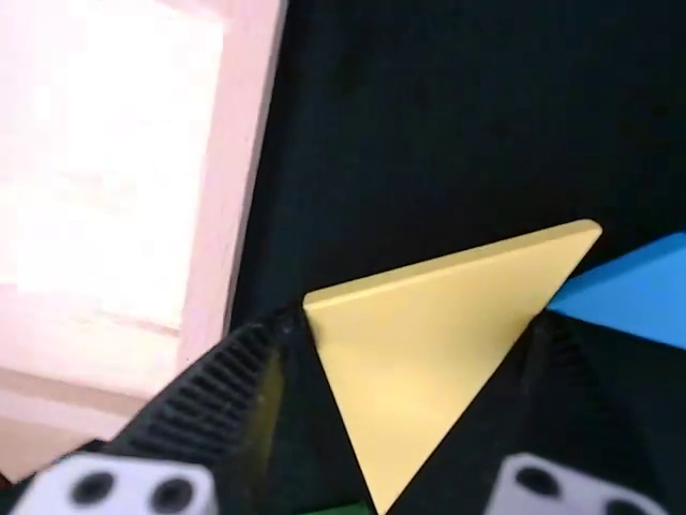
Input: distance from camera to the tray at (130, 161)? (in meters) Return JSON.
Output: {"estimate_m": 0.110}
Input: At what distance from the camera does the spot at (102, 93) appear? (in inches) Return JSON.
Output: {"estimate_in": 4.1}
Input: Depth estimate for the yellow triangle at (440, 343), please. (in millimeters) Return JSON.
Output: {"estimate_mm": 117}
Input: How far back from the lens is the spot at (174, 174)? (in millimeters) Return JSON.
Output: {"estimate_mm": 110}
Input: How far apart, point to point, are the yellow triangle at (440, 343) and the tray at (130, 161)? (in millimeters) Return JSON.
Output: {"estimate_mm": 83}
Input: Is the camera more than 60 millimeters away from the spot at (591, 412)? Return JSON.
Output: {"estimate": true}
